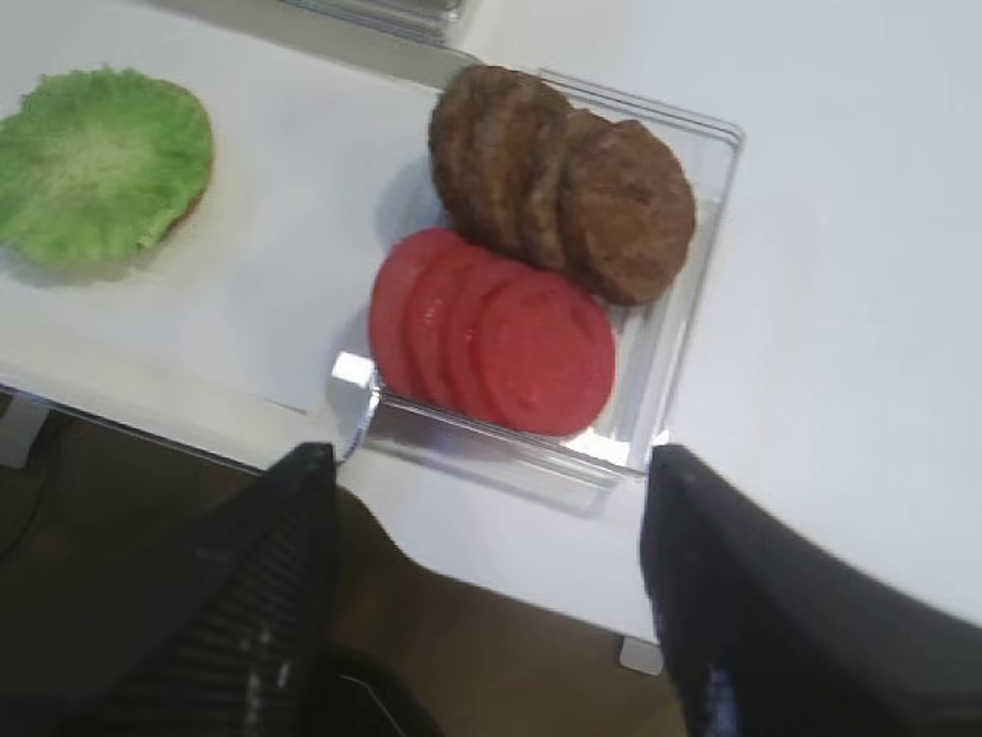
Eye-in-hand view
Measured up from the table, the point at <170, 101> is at 2.1cm.
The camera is 36.6cm above the table.
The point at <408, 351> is 5.5cm above the table.
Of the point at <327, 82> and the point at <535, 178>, the point at <327, 82> is lower.
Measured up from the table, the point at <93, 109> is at 1.9cm.
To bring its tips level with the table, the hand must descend 24.3cm.
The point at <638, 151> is 4.8cm above the table.
